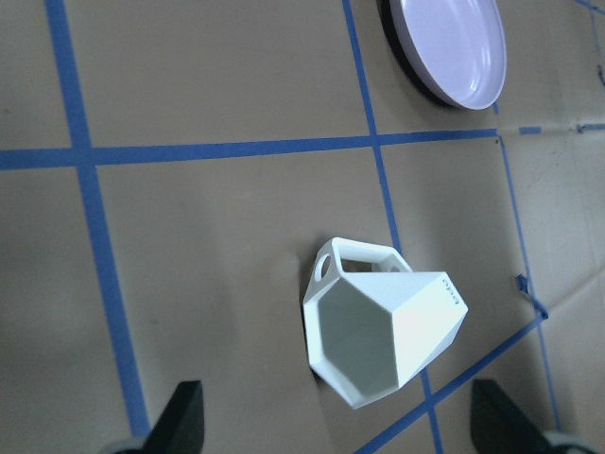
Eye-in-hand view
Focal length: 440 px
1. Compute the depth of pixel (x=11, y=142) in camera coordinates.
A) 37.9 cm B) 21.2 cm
B
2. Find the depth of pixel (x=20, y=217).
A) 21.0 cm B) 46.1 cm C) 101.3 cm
A
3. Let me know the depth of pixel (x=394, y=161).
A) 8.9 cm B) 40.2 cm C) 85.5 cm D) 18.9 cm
B
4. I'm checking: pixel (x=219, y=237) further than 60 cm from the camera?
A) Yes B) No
B
